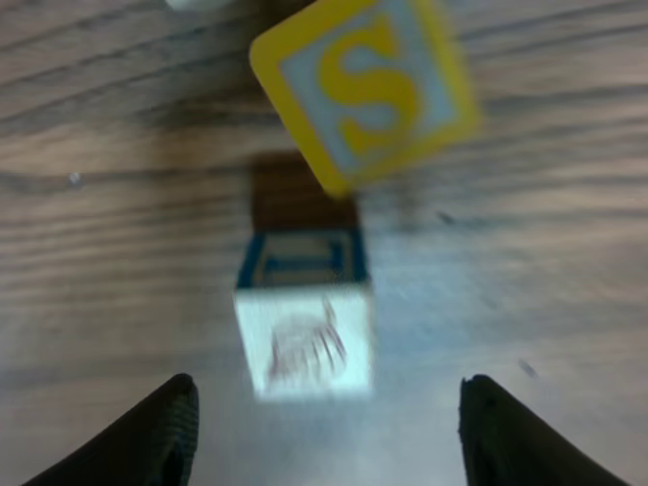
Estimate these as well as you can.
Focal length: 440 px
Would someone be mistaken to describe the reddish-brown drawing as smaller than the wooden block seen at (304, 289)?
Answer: No.
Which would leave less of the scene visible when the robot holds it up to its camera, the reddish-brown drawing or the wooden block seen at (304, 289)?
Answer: The wooden block.
